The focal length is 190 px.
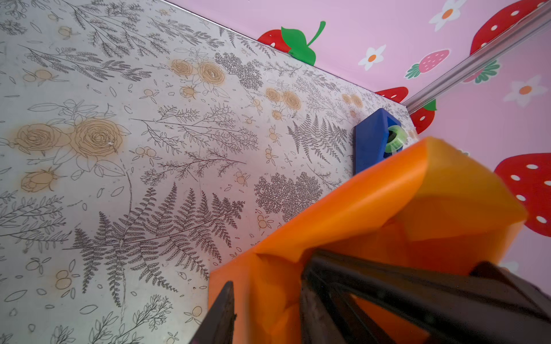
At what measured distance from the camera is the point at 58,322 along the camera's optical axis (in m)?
0.14

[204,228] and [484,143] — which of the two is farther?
[484,143]

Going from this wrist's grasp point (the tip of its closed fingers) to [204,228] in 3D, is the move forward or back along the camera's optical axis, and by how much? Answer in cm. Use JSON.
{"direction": "forward", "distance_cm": 11.8}

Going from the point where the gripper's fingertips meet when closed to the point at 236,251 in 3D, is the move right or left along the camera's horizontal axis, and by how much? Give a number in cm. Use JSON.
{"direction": "left", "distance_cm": 3.5}

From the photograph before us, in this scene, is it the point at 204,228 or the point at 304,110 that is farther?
the point at 304,110

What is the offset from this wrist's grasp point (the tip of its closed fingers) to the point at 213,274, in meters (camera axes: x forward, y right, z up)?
(0.100, -0.053, -0.038)

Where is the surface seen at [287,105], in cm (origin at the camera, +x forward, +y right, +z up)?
(35.0, 3.6, 12.8)

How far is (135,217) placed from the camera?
0.614 feet

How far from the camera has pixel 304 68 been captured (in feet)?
1.38

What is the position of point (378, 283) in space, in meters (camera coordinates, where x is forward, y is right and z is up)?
(0.078, 0.045, -0.039)

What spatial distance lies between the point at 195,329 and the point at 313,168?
251 millimetres

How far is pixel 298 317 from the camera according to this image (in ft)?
0.31

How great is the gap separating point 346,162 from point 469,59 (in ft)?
1.65

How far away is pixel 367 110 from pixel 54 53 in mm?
554

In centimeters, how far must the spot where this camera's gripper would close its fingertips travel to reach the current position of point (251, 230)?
14.4

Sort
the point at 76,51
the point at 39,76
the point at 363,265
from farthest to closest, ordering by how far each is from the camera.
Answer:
the point at 76,51
the point at 39,76
the point at 363,265

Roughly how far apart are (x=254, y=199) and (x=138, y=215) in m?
0.13

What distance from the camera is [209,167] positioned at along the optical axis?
23.9 cm

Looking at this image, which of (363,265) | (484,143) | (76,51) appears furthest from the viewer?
(484,143)

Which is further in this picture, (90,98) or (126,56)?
(126,56)

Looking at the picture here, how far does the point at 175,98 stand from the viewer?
0.825 feet

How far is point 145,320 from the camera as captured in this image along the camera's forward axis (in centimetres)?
16.5

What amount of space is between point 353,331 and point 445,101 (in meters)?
0.77

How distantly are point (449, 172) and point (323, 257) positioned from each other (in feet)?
0.20

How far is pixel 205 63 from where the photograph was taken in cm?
29.5

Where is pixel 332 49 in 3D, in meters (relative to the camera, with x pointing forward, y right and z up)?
(0.448, 0.152, 0.285)

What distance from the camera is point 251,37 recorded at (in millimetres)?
399
